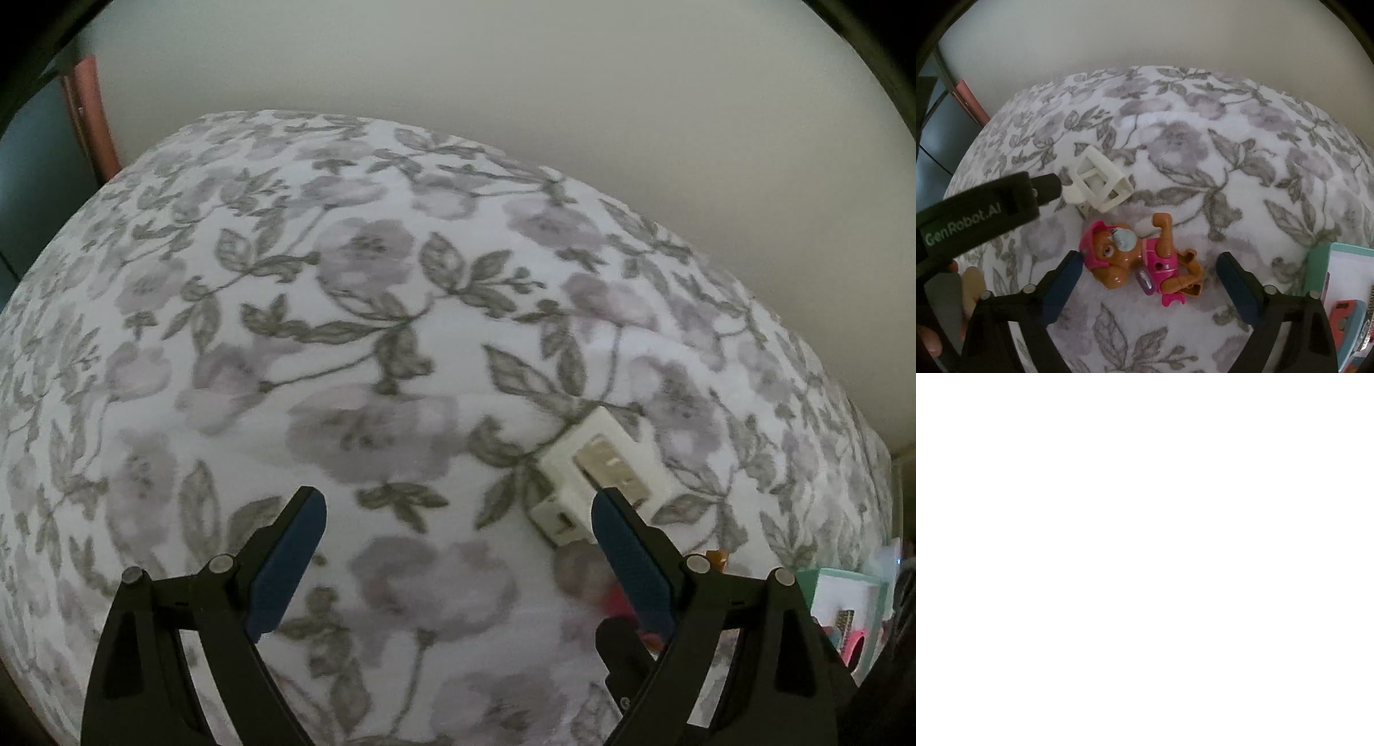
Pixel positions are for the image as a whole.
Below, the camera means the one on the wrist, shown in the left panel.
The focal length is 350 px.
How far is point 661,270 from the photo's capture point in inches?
9.10

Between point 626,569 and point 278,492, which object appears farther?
point 278,492

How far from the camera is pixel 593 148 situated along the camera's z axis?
26.1 centimetres

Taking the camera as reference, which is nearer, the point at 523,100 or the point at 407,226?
the point at 407,226

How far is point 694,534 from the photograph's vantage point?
14.6cm

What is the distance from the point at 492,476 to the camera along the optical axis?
5.93 inches

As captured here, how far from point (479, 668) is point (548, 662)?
0.031 m

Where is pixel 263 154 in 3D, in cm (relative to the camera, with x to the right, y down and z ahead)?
(-19.4, -24.0, 25.2)

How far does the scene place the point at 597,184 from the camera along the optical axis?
11.31 inches

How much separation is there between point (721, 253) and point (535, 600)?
368 mm

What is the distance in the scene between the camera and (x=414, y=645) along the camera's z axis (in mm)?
116

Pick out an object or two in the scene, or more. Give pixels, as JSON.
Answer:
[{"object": "plain pale wall", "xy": [515, 87]}]

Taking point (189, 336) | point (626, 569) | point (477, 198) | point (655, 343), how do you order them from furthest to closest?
point (477, 198) > point (655, 343) > point (189, 336) > point (626, 569)

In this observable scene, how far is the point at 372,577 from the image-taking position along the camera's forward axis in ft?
0.416

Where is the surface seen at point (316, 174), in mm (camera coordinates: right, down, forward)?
(-117, -183, 235)

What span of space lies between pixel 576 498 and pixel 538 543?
3.0 cm

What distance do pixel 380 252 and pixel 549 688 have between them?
0.250m

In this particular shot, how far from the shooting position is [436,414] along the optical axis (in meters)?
0.157
